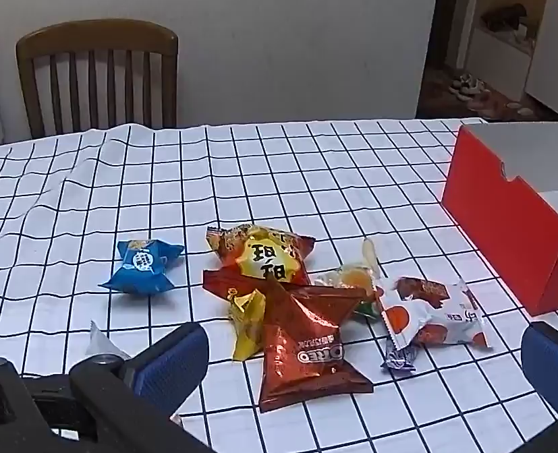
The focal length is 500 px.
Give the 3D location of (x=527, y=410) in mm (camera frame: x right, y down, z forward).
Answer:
(194, 152, 352)

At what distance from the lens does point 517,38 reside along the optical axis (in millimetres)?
2588

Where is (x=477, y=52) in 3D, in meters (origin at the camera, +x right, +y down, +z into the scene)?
(1.256, -1.135, 2.947)

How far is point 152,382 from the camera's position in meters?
0.107

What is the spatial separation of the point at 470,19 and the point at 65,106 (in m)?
2.644

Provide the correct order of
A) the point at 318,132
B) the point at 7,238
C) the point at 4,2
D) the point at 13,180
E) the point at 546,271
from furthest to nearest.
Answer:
the point at 4,2 → the point at 318,132 → the point at 13,180 → the point at 7,238 → the point at 546,271

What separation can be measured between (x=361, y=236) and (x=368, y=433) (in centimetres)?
24.1

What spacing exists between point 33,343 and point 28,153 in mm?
355

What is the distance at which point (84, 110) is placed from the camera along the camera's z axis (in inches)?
50.24

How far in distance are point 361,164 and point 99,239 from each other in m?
0.348

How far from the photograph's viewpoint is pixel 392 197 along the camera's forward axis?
60.1 centimetres

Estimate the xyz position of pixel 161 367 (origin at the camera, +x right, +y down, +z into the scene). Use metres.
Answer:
(-0.028, 0.032, 0.111)

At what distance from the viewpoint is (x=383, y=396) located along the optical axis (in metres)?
0.373

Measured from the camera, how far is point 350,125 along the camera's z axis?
2.489 feet

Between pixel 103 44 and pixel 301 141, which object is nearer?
pixel 301 141

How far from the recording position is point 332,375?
1.161 ft

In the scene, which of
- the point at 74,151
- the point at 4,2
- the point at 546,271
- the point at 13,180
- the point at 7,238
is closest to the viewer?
the point at 546,271

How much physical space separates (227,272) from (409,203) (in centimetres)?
27.4

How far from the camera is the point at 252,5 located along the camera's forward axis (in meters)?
1.246

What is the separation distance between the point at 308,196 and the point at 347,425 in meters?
0.305

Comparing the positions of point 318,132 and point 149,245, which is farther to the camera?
point 318,132

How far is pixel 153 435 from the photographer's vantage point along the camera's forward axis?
0.073m
